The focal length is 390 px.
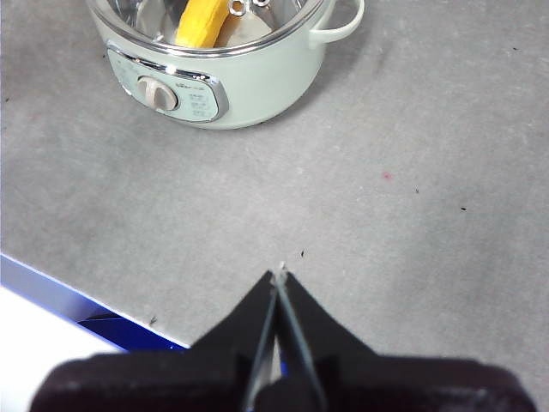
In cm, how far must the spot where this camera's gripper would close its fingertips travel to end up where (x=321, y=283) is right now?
28.3

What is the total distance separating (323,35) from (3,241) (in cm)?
38.3

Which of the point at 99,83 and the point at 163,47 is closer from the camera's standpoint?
the point at 163,47

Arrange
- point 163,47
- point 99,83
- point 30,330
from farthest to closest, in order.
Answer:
point 99,83, point 30,330, point 163,47

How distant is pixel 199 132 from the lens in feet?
1.487

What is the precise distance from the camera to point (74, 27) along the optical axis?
49.6cm

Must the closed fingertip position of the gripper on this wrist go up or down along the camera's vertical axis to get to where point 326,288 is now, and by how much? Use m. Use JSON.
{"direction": "down", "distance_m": 0.057}

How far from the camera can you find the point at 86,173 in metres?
0.430

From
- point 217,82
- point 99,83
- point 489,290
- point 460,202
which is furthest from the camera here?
point 99,83

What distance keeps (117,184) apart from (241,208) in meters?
0.139

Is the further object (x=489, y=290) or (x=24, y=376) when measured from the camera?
(x=489, y=290)

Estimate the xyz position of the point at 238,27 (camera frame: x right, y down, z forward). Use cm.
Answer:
(-5.1, -21.1, 46.4)

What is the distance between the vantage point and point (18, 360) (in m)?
0.363

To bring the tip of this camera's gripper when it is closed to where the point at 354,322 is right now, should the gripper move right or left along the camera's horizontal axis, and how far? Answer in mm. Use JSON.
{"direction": "right", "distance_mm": 72}

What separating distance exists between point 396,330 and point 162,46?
34.0 cm

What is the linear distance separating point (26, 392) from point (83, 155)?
24.3cm

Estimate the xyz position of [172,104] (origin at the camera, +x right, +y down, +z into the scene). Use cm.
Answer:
(-10.4, -9.6, 37.0)

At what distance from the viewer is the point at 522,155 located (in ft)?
1.492

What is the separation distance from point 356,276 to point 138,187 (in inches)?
10.03

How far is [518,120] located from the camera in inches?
18.53

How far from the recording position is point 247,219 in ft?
1.378

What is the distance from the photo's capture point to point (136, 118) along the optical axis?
456 mm

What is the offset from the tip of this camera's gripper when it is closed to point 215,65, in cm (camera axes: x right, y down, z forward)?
(-5.7, -14.9, 21.0)

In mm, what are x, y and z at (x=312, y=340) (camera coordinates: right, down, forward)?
(7, 29, 84)

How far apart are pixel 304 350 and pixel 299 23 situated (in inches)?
12.60

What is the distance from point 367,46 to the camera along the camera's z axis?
503 millimetres
